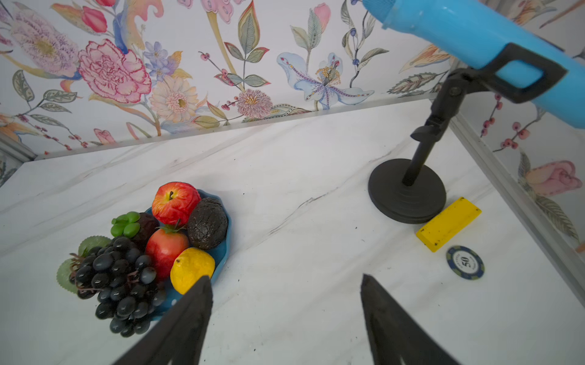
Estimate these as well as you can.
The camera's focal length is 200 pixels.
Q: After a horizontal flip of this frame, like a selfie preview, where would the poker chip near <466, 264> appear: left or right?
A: left
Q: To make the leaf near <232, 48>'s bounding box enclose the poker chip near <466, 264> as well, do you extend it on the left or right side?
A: right
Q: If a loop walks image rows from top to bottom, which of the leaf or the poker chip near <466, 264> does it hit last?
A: the poker chip
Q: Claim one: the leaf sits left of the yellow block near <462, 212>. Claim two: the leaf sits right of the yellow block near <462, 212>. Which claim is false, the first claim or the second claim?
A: the second claim
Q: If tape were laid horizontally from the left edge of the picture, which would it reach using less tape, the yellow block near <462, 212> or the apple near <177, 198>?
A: the apple
